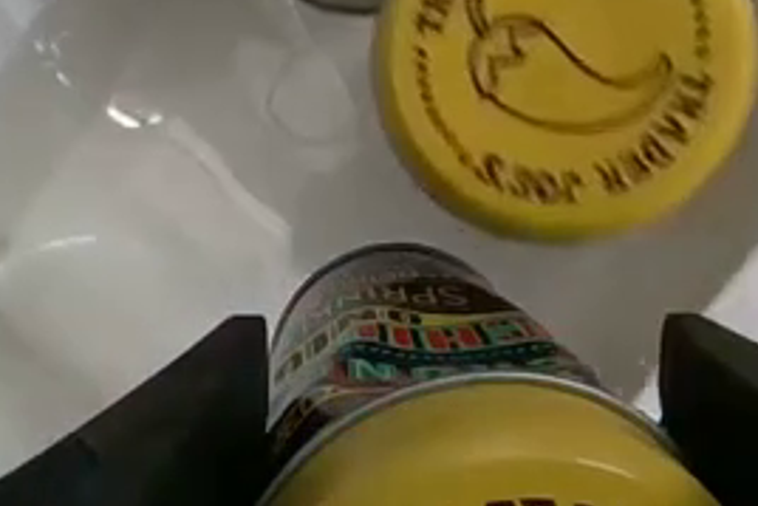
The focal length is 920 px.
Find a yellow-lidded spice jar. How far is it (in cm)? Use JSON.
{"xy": [564, 49], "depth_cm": 11.7}
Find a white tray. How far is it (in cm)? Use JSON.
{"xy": [162, 165], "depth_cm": 23.6}
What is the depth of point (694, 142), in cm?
11.6
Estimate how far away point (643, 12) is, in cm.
11.6
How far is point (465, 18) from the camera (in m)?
0.118
